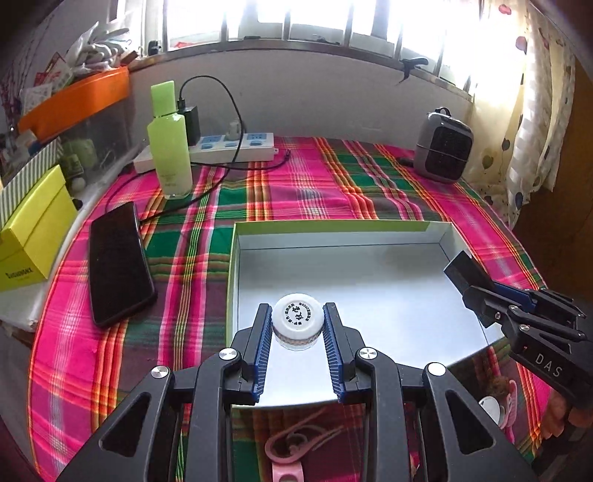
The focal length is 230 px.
Length of the straight line joining the surface at column 386, row 136 and the surface at column 363, row 310? Answer: 53.7 cm
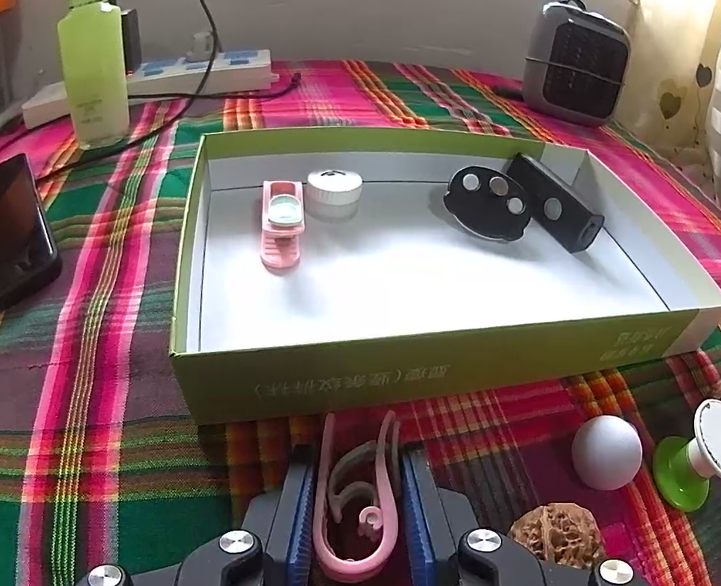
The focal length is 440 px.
Length of the straight line joining the surface at column 666, row 395 and the surface at column 360, row 461? Answer: 14.5 cm
